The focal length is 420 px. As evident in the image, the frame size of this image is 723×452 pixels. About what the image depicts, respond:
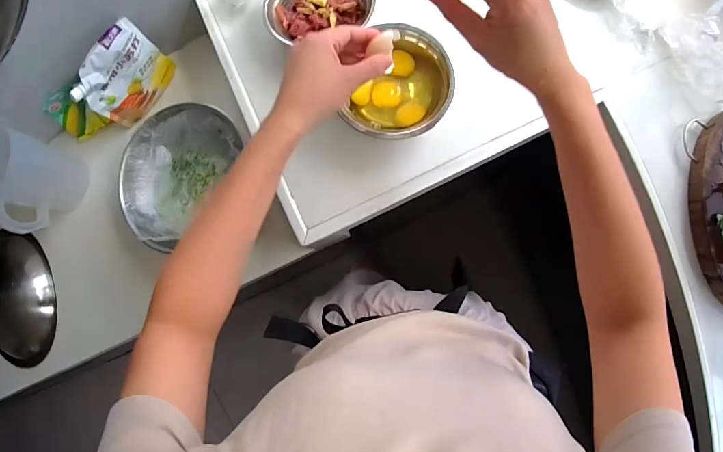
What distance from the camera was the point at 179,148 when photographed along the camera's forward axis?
23.58 inches

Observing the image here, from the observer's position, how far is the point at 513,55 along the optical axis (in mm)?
257

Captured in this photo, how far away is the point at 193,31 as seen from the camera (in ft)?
2.03

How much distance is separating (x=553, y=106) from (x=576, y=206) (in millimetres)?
84

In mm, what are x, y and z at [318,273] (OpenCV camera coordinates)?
(-128, 143, 1262)

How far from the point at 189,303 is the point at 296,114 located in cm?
17.9

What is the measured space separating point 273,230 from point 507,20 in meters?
0.45

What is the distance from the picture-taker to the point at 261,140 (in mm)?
342

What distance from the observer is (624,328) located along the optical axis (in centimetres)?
28.4

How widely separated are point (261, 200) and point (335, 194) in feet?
0.51

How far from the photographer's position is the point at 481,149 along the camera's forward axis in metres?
0.51

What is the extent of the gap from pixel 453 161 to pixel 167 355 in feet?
1.25

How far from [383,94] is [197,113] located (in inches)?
10.70

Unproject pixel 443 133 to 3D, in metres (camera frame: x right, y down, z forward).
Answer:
(0.104, -0.115, 0.515)

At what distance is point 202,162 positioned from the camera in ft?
1.94

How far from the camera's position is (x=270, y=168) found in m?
0.35

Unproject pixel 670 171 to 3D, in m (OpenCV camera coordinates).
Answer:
(0.447, -0.078, 0.481)

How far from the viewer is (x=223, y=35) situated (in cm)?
53.3
